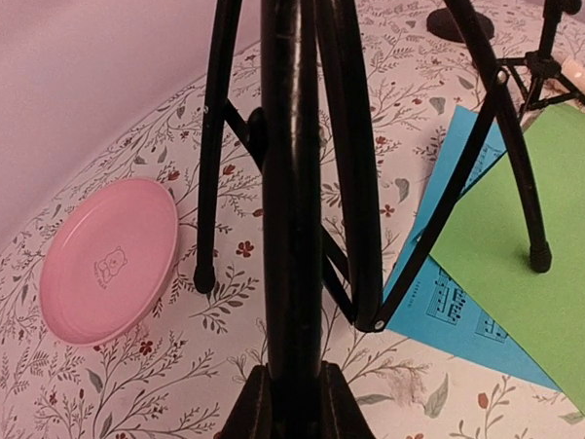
Prompt: Taking 800 mm as the threshold, is the spot at pixel 40,265 beyond it from the camera? (Y/N)
Response: N.

Prompt: Taking 260 mm as the threshold, is the spot at pixel 131,181 beyond it from the camera? (Y/N)
Response: Y.

Prompt: Taking 600 mm as the threshold, is the spot at pixel 247,224 beyond it from the camera? (Y/N)
Response: N.

Prompt: Taking 700 mm as the threshold, is the spot at pixel 185,116 beyond it from the camera? (Y/N)
Response: N.

Prompt: Taking 130 mm as the threshold, is the spot at pixel 175,333 beyond it from the camera? (Y/N)
Response: Y.

Prompt: Taking 100 mm as the threshold, is the spot at pixel 397,340 beyond it from the camera? (Y/N)
Response: Y.

